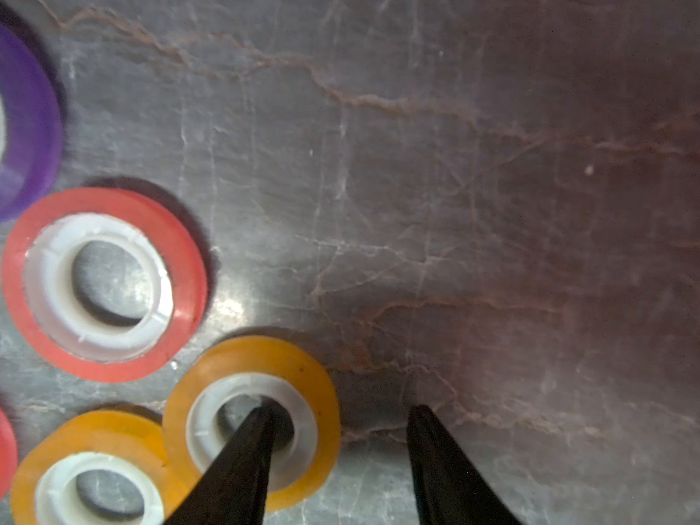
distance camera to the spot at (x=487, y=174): 9 centimetres.
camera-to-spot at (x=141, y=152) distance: 8 centimetres.
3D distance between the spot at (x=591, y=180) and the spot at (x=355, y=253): 7 centimetres.
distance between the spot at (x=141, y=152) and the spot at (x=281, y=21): 5 centimetres.
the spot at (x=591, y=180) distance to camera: 9 centimetres.
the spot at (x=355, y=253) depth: 9 centimetres.
